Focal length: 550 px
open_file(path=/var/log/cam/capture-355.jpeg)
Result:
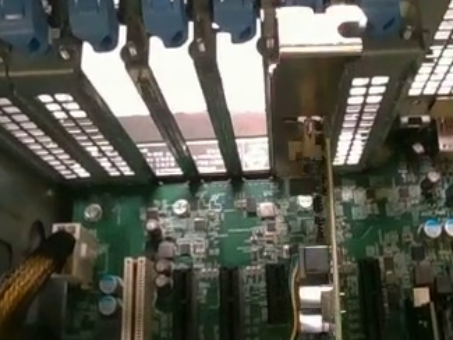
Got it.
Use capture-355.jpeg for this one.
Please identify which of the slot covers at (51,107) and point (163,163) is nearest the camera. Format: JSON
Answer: {"value": "slot covers at (51,107)"}
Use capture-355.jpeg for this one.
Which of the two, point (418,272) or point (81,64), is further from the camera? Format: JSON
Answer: {"value": "point (418,272)"}
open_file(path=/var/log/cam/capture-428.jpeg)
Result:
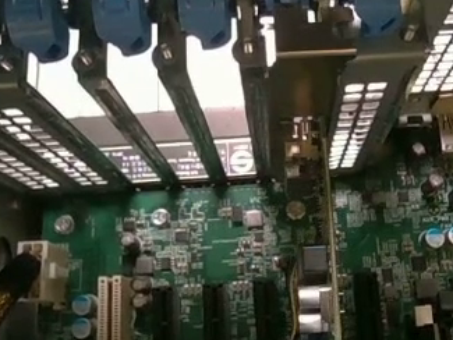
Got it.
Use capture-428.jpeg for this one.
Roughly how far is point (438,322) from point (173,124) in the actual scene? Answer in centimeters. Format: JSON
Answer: {"value_cm": 14.0}
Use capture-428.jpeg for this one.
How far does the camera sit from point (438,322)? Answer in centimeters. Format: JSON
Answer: {"value_cm": 20.5}
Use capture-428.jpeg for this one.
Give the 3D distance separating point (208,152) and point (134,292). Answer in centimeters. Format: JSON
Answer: {"value_cm": 6.8}
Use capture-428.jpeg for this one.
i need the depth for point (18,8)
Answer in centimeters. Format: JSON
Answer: {"value_cm": 13.0}
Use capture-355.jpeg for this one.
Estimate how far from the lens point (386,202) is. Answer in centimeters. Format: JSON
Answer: {"value_cm": 25.1}
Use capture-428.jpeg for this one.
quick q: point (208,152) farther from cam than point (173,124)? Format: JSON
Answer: {"value": false}
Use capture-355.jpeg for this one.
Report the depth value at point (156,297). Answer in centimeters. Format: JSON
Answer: {"value_cm": 24.6}
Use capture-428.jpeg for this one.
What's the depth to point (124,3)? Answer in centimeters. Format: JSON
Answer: {"value_cm": 12.8}
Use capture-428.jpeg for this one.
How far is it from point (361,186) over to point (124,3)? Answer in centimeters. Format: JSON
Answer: {"value_cm": 14.2}
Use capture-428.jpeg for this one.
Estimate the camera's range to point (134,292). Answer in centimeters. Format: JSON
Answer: {"value_cm": 22.6}
